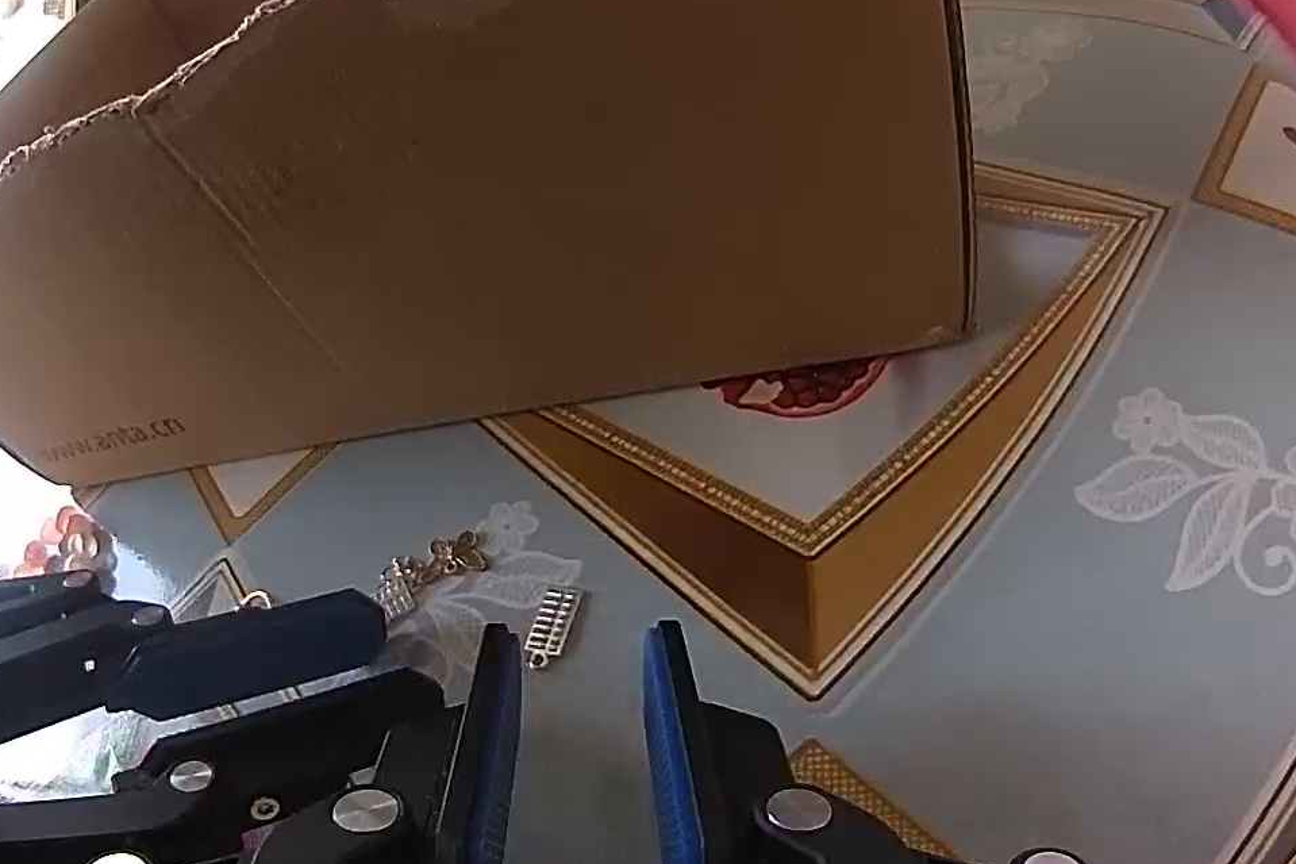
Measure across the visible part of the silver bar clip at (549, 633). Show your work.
True size ≈ 1.8 cm
Endpoints: (534, 671), (569, 585)
Size in pixels = √((569 − 534)² + (671 − 585)²) = 93 px
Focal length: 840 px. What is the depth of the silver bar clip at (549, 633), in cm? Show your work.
Distance = focal length × true size / size in pixels = 840 × 1.8 / 93 = 16.3 cm
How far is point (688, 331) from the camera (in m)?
0.163
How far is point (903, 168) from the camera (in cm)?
12.4
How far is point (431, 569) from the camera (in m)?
0.174
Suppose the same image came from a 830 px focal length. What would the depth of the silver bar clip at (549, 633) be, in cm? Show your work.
Distance = focal length × true size / size in pixels = 830 × 1.8 / 93 = 16.1 cm
